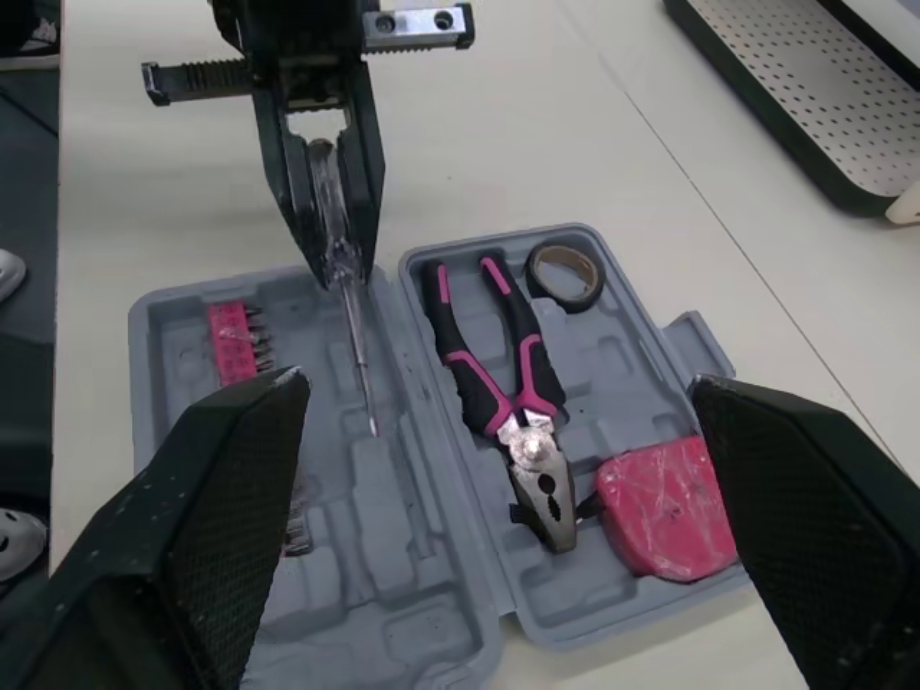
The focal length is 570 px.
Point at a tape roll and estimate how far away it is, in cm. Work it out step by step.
Position in the image: (551, 252)
Endpoints: (528, 260), (600, 293)
Apparent span = √((600 − 528)² + (293 − 260)²) = 79 px
True span ≈ 4.3 cm
Distance from the camera = focal length × true span ÷ apparent span = 570 × 4.3 ÷ 79 = 31.0 cm
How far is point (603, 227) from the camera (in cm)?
35.1
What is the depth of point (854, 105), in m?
0.439
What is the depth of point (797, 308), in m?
0.341
